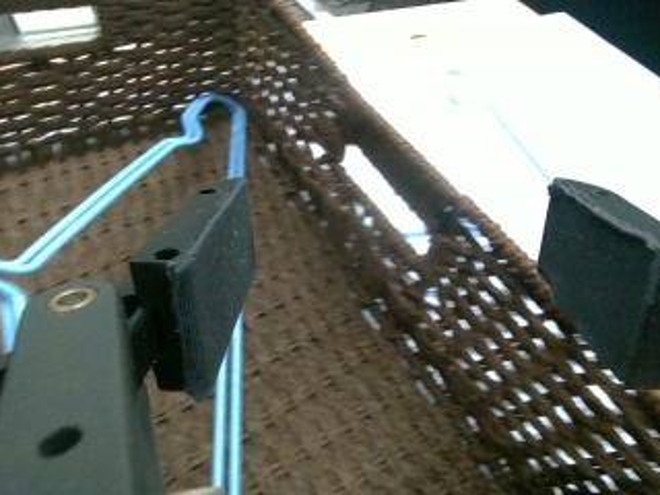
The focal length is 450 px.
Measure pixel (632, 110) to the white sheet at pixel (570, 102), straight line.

~0.083 m.

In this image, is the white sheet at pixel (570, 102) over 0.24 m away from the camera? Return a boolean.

True

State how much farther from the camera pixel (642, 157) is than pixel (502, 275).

~0.247 m.

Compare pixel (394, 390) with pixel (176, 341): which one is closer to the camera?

Pixel (176, 341).

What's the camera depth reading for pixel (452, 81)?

~0.463 m.

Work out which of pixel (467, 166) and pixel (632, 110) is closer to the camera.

Pixel (467, 166).

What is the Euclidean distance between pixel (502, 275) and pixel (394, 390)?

~0.100 m.

